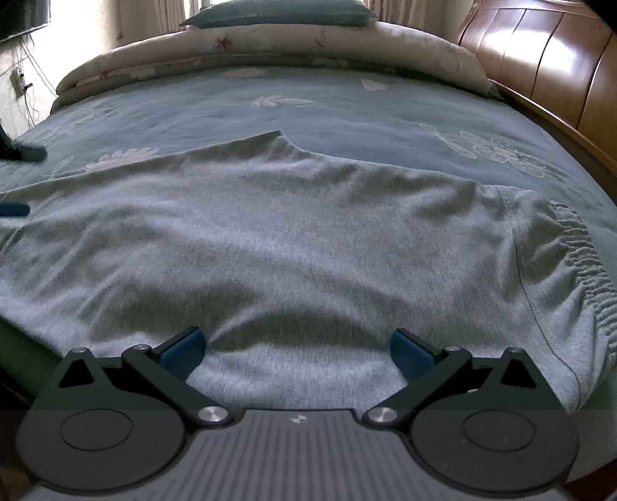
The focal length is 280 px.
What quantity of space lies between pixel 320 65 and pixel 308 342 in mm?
927

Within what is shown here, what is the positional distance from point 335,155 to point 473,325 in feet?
0.713

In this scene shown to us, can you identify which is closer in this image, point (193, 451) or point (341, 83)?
point (193, 451)

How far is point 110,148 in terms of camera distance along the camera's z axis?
355 mm

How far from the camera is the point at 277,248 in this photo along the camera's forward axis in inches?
7.07

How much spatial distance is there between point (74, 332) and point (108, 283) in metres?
0.042

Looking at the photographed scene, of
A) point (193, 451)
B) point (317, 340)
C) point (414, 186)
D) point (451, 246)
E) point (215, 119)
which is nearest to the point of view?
point (193, 451)

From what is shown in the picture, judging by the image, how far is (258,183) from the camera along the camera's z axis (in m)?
0.235

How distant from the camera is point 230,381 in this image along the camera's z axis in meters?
0.123

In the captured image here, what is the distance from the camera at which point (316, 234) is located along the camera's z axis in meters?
0.191

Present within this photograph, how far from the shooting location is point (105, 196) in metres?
0.239

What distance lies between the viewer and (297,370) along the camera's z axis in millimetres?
128

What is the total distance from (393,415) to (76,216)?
0.299 m

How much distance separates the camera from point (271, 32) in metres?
0.694

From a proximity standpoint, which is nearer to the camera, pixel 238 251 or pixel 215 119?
pixel 238 251

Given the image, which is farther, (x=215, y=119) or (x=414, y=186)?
(x=215, y=119)

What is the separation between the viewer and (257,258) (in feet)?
0.565

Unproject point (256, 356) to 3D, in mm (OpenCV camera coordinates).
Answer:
(-20, 44, 133)

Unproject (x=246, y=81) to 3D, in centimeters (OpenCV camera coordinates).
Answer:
(-12.8, -45.8, 60.4)

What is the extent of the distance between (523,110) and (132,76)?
4.648 feet

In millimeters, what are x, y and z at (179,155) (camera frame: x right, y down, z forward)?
(-127, -117, 275)

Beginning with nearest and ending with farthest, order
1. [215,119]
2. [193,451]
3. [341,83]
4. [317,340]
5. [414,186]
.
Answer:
1. [193,451]
2. [317,340]
3. [414,186]
4. [215,119]
5. [341,83]

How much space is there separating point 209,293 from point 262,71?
0.785m
